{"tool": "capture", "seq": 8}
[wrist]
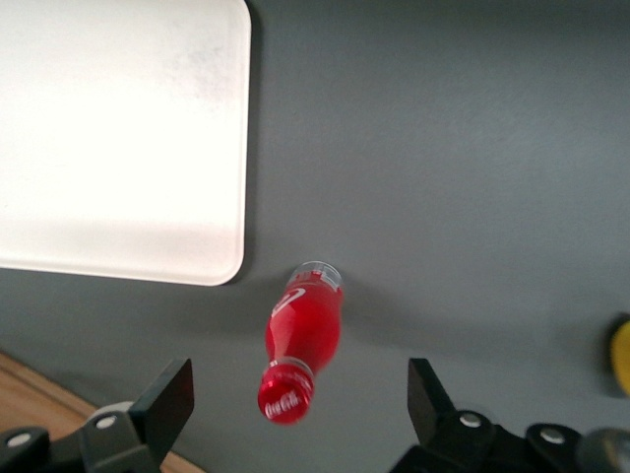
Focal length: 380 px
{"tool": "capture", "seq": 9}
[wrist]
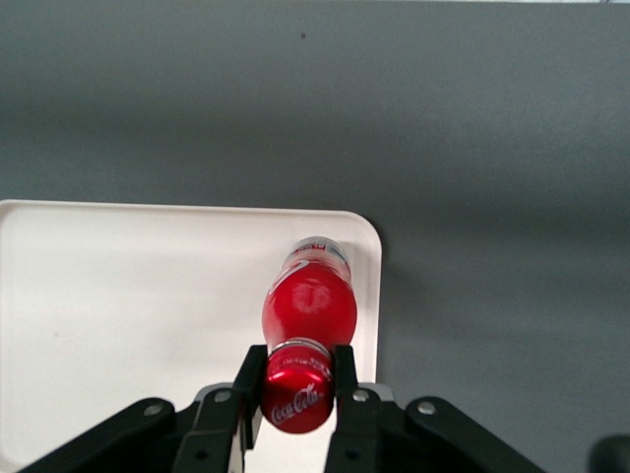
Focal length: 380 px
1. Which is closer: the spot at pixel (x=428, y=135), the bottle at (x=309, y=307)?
the bottle at (x=309, y=307)
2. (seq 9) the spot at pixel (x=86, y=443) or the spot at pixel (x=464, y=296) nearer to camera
the spot at pixel (x=86, y=443)
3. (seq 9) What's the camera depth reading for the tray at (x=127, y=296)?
about 35.6 centimetres
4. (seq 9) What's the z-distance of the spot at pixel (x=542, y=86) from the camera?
about 32.8 centimetres
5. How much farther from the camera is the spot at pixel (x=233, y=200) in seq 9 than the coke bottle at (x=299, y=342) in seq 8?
12.3 centimetres
